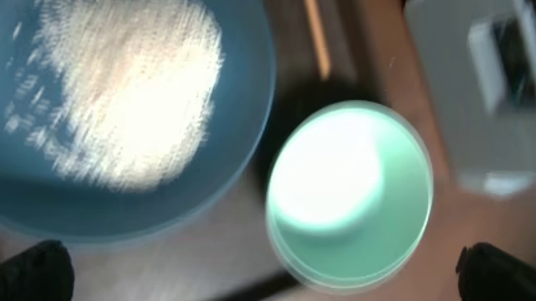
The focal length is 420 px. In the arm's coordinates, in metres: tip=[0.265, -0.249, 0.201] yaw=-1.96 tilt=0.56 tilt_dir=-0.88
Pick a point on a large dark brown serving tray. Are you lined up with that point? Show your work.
Large dark brown serving tray: pixel (160, 286)
Where the gripper would land: (179, 174)
Offset right in the image: about -0.011 m
Offset up in the image: about -0.077 m
Image right, in the arm's axes = (cos(yaw), sin(yaw)) = (cos(-1.96), sin(-1.96)) = (-0.379, -0.925)
Image up, in the arm's axes = (-sin(yaw), cos(yaw)) = (0.925, -0.379)
Move = offset right * image right + offset up * image up = -0.011 * (-0.379, -0.925) + (-0.077) * (0.925, -0.379) = (-0.067, 0.039) m
Goal = tip + move = (0.265, -0.249) + (-0.067, 0.039) = (0.198, -0.210) m
Length of the move = sqrt((-0.067)^2 + 0.039^2) = 0.078 m
Lined up (within 0.02 m)? 0.078 >= 0.02, so no
